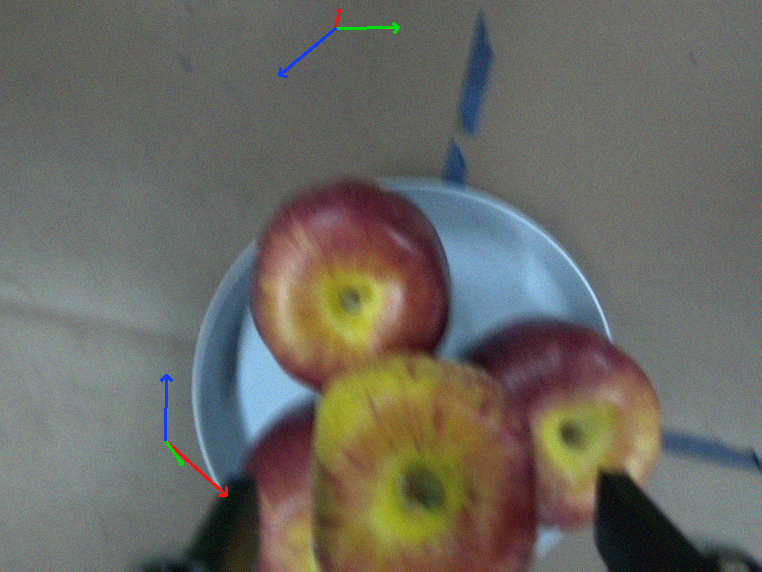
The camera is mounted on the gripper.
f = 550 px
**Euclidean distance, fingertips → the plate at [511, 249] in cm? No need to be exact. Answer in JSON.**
{"value_cm": 12}

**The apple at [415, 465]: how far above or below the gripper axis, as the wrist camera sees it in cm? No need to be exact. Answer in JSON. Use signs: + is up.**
{"up_cm": 2}

